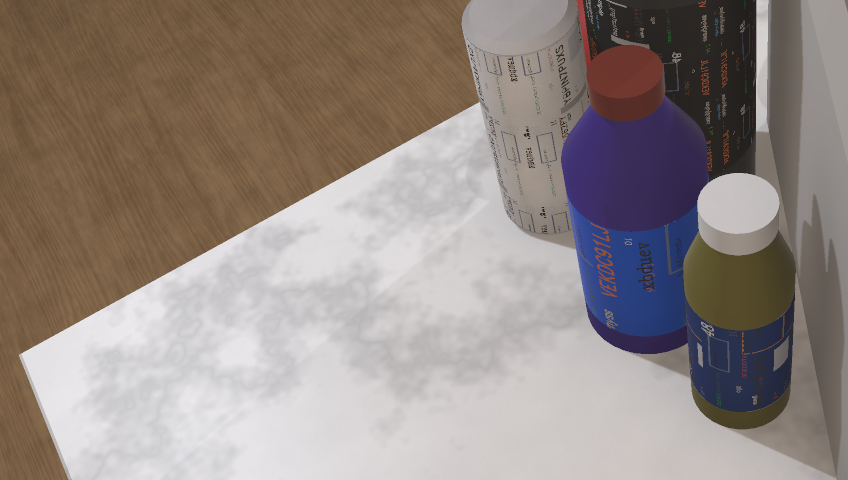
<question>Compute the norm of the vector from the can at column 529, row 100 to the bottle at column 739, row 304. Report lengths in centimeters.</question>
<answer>14.3 cm</answer>
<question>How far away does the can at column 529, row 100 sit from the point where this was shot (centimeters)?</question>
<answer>56.5 cm</answer>
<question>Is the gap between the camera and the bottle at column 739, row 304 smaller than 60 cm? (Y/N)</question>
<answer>Y</answer>
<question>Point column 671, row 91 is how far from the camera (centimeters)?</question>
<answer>55.0 cm</answer>
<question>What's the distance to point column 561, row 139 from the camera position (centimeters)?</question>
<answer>58.8 cm</answer>
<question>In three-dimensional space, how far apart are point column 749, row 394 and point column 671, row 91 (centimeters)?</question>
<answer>13.7 cm</answer>
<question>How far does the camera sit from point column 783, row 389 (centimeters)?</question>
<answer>54.0 cm</answer>
